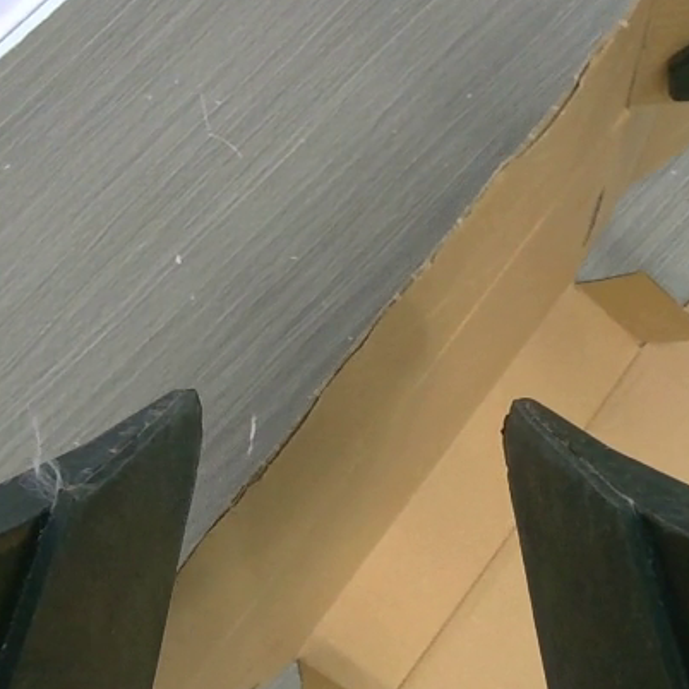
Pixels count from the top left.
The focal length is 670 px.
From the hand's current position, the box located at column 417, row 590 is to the right.
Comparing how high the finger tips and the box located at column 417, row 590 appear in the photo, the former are higher.
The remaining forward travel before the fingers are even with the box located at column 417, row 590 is 4.2 centimetres.
